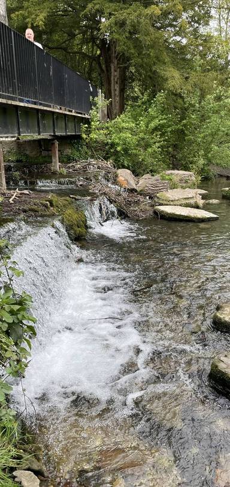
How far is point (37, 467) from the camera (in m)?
2.635
